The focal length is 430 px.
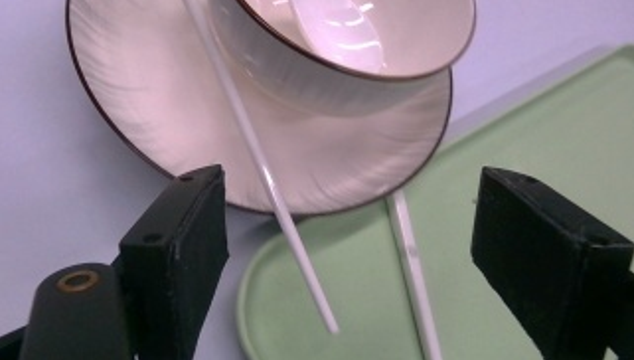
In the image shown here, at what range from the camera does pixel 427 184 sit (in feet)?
0.754

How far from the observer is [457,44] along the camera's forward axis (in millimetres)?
179

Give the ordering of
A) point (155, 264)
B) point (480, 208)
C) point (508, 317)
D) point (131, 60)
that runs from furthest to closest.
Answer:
1. point (508, 317)
2. point (131, 60)
3. point (480, 208)
4. point (155, 264)

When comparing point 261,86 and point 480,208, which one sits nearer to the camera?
point 480,208

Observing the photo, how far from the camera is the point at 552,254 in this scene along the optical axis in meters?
0.077

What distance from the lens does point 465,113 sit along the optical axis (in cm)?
26.5

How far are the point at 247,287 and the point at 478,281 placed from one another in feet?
0.393

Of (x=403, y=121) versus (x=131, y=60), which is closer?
(x=131, y=60)

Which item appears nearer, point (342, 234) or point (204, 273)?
point (204, 273)

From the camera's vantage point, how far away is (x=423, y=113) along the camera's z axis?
21.7 centimetres

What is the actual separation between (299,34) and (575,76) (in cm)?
21.4

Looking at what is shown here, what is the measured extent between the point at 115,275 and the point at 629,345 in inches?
3.28

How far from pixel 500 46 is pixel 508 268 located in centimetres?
25.4

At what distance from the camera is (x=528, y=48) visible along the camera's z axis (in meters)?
0.312

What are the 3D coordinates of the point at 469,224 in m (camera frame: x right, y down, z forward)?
(0.081, 0.024, 0.231)

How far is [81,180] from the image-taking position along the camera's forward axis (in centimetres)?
17.7

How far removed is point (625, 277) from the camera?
7.0cm

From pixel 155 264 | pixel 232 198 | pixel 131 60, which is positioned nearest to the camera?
pixel 155 264

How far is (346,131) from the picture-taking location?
0.717ft

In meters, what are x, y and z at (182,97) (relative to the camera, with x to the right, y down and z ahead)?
(-0.063, -0.038, 0.199)

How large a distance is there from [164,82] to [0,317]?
0.115 m

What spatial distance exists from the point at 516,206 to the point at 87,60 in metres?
0.164

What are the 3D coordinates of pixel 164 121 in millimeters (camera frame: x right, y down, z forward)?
(-67, -26, 189)
